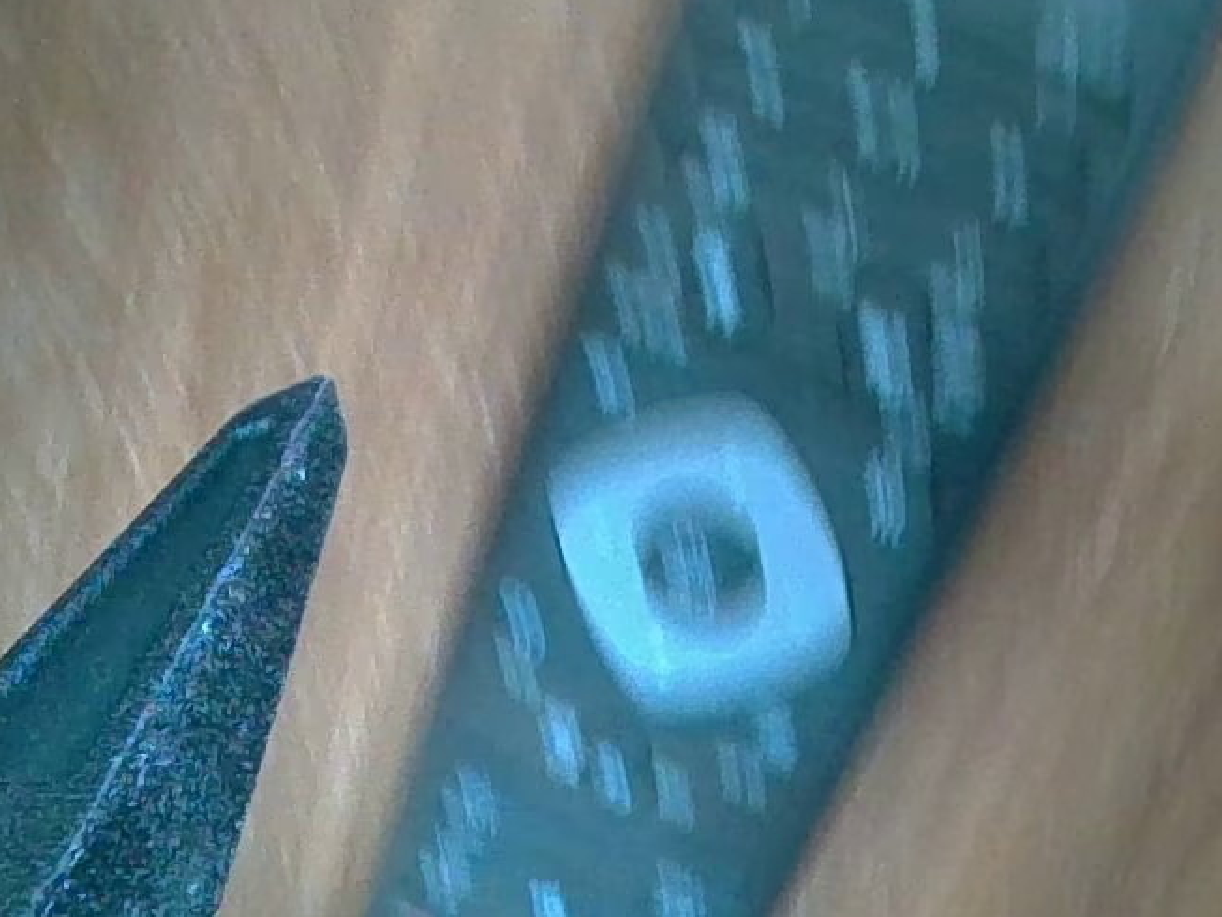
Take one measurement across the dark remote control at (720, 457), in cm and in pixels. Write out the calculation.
Actual size ≈ 4.7 cm
Endpoints: (548, 387), (954, 554)
Size in the image = √((954 - 548)² + (554 - 387)²) = 439 px
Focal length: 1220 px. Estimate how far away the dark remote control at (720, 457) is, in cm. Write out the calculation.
Depth = focal length × actual size / size in the image = 1220 × 4.7 / 439 = 13.1 cm
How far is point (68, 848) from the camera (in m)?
0.070
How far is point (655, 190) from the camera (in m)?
0.124
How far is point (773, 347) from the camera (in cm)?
12.6
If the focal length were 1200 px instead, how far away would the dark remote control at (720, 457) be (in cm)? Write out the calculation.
Depth = focal length × actual size / size in the image = 1200 × 4.7 / 439 = 12.8 cm
